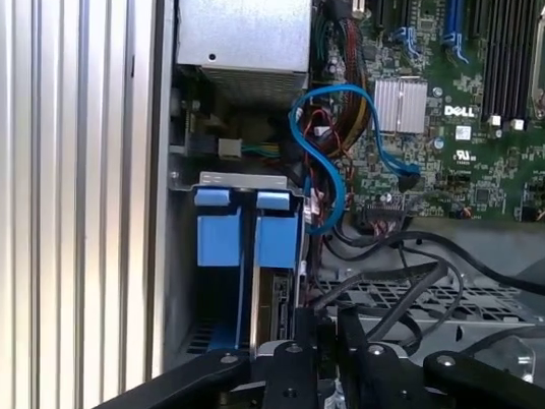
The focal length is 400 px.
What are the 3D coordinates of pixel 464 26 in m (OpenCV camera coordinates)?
(0.161, -0.149, 0.326)

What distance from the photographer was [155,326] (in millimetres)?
201

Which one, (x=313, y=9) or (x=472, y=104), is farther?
(x=472, y=104)

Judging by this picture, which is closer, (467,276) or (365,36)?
(365,36)

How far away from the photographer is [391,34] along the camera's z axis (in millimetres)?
326

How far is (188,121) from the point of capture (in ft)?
0.712

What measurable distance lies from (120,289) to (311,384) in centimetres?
31.2

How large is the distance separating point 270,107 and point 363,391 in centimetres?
24.8

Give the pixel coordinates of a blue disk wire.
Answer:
[332,171]

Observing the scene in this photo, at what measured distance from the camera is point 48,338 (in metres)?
0.368

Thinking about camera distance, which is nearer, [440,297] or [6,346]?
[440,297]

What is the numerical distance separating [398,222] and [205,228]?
19.6 cm

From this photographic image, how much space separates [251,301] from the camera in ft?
0.740

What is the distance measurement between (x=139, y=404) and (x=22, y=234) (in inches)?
13.10

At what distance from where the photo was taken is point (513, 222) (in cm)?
36.0

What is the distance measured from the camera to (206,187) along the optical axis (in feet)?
0.674

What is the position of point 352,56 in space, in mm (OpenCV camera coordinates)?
(53, -98, 262)

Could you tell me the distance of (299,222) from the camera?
0.210m
